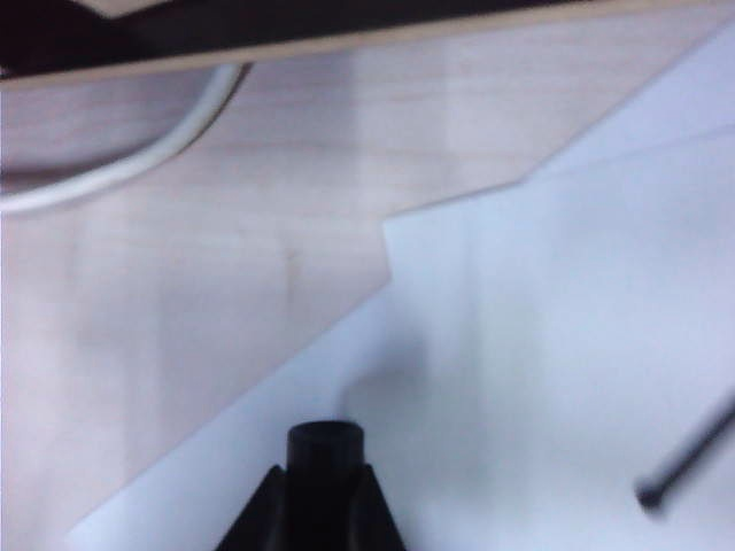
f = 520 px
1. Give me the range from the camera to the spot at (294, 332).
around 118 mm
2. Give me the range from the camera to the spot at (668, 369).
around 94 mm
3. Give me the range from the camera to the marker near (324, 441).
around 91 mm
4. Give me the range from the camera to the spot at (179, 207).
around 128 mm
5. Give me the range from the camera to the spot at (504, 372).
around 103 mm
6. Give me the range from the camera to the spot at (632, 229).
around 96 mm
